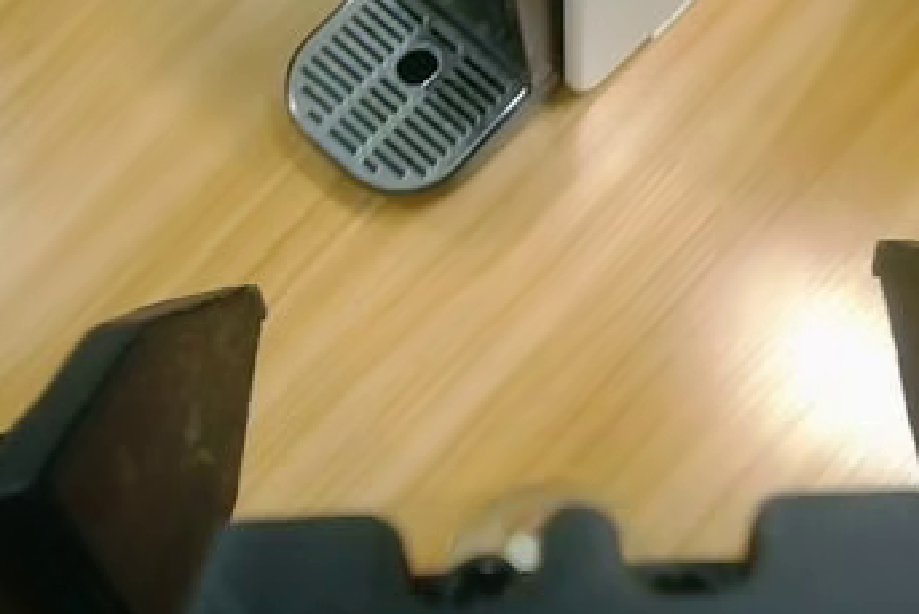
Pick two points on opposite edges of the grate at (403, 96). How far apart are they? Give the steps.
Physical size ≈ 8.4 cm
Edge pixels: (316, 31), (477, 152)
Size in pixels = √((477 − 316)² + (152 − 31)²) = 201 px
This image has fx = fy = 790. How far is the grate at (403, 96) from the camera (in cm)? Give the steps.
Depth = focal length × physical size ÷ size in pixels = 790 × 8.4 ÷ 201 = 33.0 cm
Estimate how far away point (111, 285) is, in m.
0.336
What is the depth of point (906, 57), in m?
0.355
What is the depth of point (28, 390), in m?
0.329
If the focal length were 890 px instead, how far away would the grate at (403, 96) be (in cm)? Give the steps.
Depth = focal length × physical size ÷ size in pixels = 890 × 8.4 ÷ 201 = 37.2 cm
